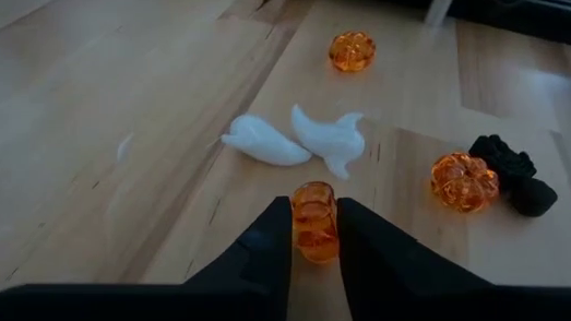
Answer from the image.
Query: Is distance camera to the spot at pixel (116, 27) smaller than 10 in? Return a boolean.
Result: true
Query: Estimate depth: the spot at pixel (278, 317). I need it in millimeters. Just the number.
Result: 67
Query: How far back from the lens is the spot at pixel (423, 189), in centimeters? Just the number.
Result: 13.4
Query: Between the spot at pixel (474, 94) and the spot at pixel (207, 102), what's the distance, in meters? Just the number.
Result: 0.131
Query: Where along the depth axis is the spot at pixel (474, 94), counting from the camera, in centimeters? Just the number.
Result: 17.7
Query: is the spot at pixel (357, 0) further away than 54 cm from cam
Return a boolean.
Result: false
